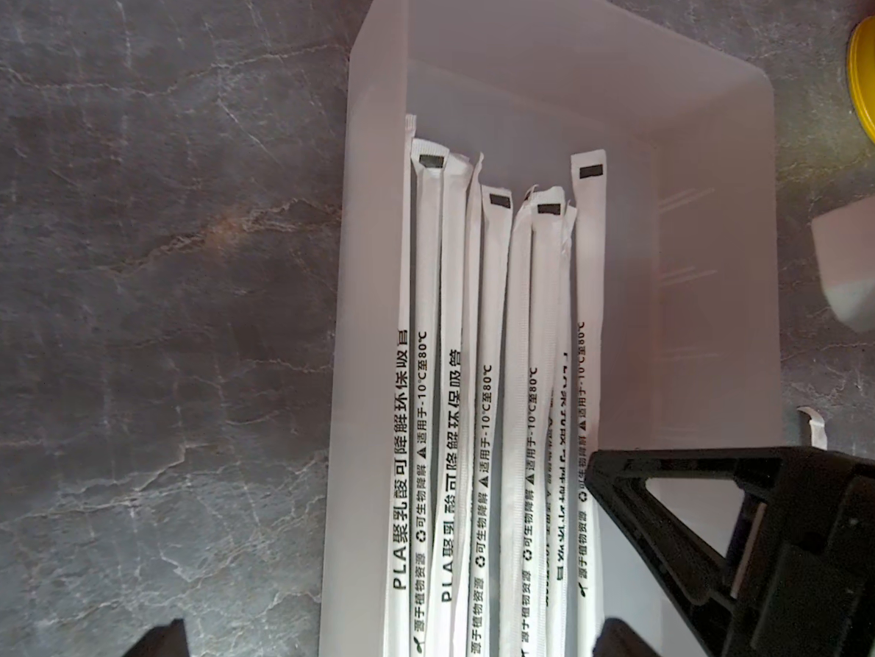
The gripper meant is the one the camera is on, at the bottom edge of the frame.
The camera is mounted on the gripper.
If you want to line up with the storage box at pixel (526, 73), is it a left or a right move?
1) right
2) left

1

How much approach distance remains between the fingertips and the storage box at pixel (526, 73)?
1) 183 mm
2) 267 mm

1

